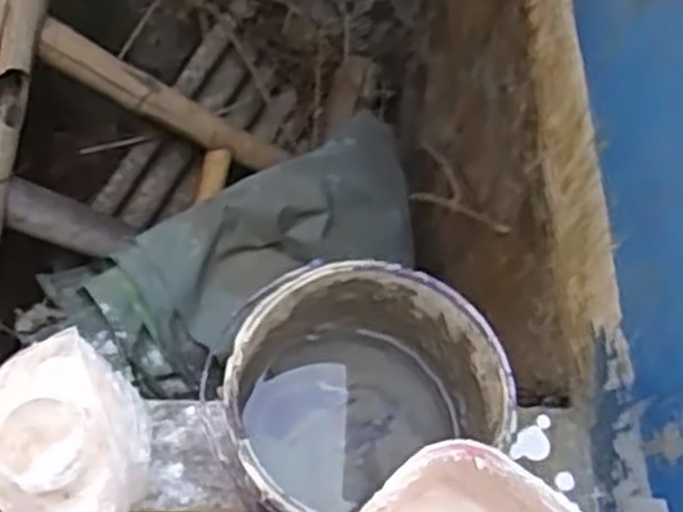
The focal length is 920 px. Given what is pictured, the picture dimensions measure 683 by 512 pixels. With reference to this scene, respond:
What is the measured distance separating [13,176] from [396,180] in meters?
0.559

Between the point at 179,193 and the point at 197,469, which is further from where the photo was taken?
the point at 179,193

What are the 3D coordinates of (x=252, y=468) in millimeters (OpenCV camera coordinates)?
(-57, 136, 578)

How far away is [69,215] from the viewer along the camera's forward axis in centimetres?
107.7

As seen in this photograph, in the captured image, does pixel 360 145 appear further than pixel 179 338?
Yes

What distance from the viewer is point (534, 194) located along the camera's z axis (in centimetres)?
98.4

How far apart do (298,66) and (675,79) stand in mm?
979

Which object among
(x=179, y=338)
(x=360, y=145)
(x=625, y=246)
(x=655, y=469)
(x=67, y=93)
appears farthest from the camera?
(x=67, y=93)

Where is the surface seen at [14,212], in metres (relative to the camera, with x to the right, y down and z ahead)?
(-0.372, -0.050, 1.015)

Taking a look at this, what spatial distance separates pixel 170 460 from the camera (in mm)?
750

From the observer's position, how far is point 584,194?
33.32 inches

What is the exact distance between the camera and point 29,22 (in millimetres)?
1035

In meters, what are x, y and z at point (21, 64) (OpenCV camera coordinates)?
(-0.363, -0.218, 1.020)

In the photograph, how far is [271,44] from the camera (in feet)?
5.001

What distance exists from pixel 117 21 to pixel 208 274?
0.575 metres

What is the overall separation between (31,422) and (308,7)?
99.4 centimetres

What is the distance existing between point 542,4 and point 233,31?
0.598 m

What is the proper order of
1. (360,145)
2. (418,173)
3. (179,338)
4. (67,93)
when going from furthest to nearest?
(67,93) > (418,173) > (360,145) > (179,338)

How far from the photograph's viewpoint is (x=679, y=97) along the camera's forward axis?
2.249 feet

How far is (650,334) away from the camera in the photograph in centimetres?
71.6

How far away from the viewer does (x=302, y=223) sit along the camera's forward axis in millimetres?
1154

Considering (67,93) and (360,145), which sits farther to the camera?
(67,93)

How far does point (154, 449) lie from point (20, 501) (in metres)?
0.119
